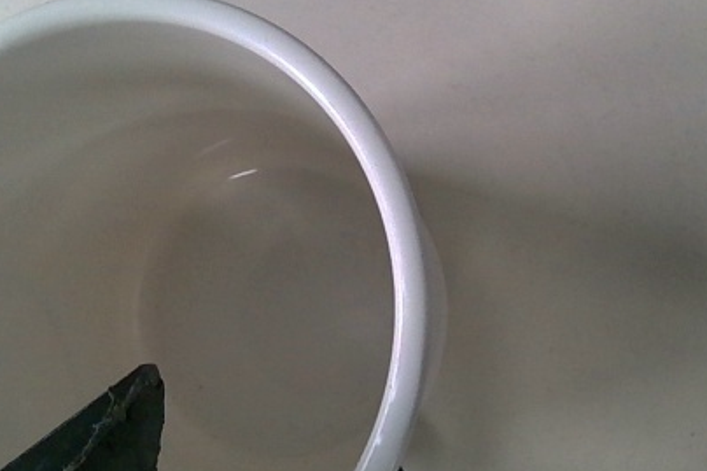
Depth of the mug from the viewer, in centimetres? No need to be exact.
About 13 centimetres
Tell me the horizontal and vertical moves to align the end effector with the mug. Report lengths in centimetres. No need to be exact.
Left 8 centimetres; up 0 centimetres
